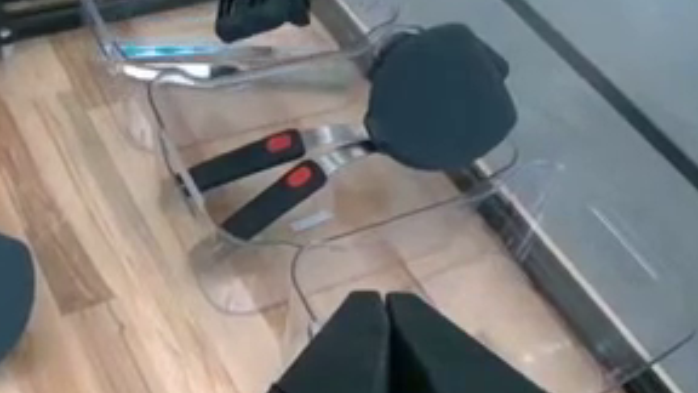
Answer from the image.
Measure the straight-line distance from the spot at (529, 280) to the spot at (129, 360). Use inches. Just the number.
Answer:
13.1
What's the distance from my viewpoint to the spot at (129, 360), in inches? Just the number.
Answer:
21.2
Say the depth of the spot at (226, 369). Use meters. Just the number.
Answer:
0.553
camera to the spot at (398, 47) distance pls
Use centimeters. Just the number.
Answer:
66.4
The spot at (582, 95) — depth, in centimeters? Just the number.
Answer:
234.5
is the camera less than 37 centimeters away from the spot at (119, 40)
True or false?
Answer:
False.
